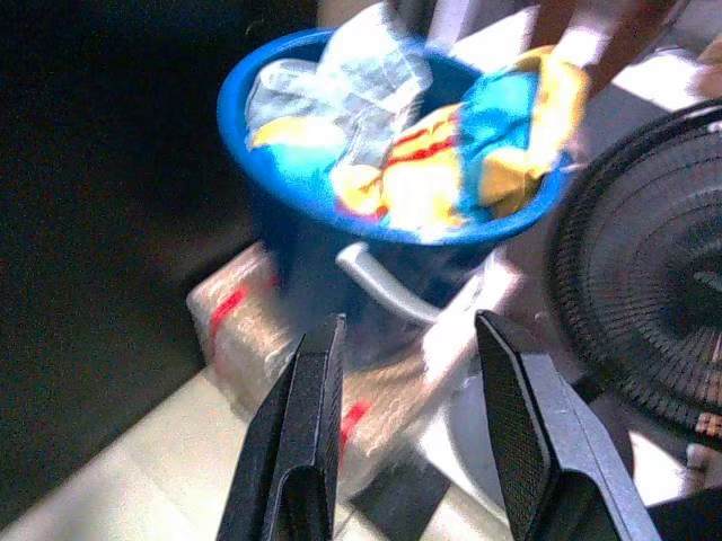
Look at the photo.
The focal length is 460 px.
The surface at column 674, row 173 is at a depth of 0.421 metres.
The surface at column 271, row 334 sits 0.575 metres from the camera.
In this image, the depth of the surface at column 313, row 498 is roughly 0.071 metres.
Of the surface at column 549, row 364 and the surface at column 265, row 345, the one sitting further away is the surface at column 265, row 345.
The scene depth at the surface at column 267, row 425 is 0.075 metres.
The segment joining the surface at column 271, row 334 and the surface at column 265, row 345 has a length of 0.016 metres.
